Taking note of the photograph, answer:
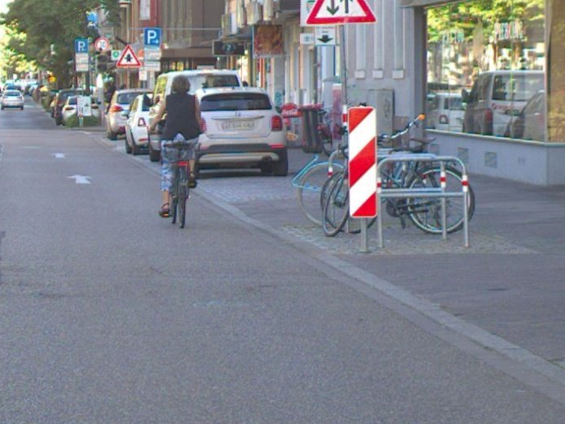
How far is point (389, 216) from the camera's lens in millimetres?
31467

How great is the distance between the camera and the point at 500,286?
2077 cm

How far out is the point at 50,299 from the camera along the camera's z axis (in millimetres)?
19555

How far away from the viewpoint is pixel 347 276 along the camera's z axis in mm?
21852

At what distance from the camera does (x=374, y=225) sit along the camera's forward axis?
29511 millimetres

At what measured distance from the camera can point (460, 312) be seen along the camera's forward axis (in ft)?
61.3

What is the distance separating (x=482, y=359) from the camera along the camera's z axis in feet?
50.7
